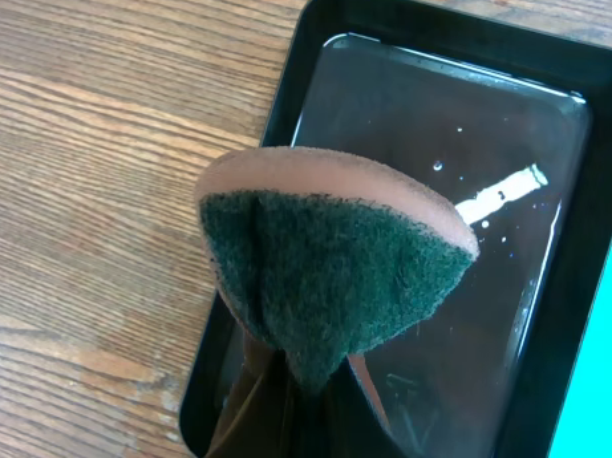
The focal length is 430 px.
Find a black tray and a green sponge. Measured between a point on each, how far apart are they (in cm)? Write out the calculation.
Black tray: at (547, 246), depth ≈ 25.5 cm
Green sponge: at (333, 267), depth ≈ 7.8 cm
Gap across the image ≈ 13.8 cm
Depth gap = 25.5 − 7.8 = 17.7 cm
Straight-line distance = √(gap across the image² + depth gap²) = √(13.8² + 17.7²) = 22.4 cm
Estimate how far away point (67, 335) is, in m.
0.283
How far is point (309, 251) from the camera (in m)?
0.078
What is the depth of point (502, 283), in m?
0.257
